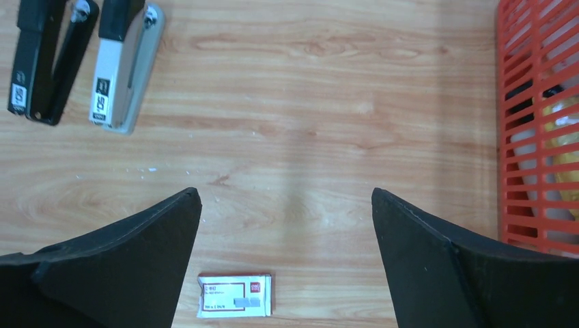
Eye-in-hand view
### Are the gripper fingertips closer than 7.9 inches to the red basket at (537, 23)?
No.

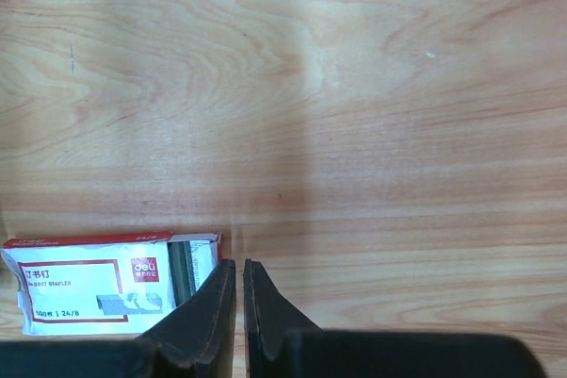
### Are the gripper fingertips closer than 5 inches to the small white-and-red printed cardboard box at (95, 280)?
Yes.

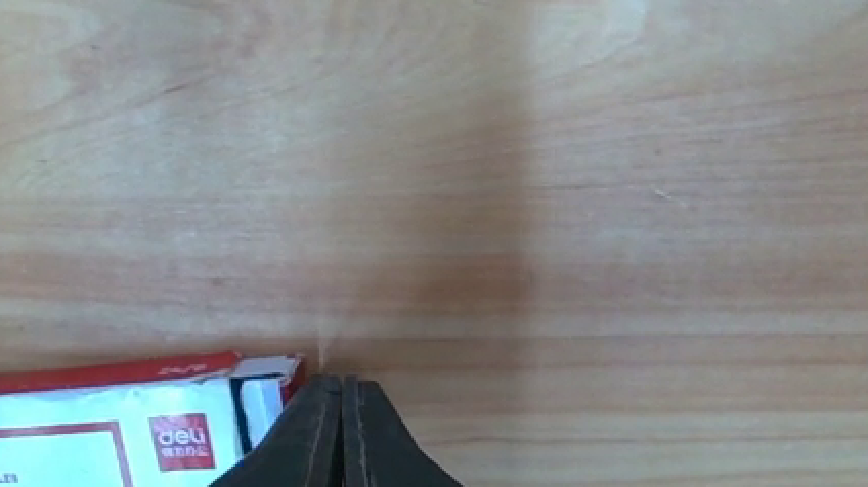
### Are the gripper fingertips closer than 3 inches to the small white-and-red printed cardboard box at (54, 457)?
Yes.

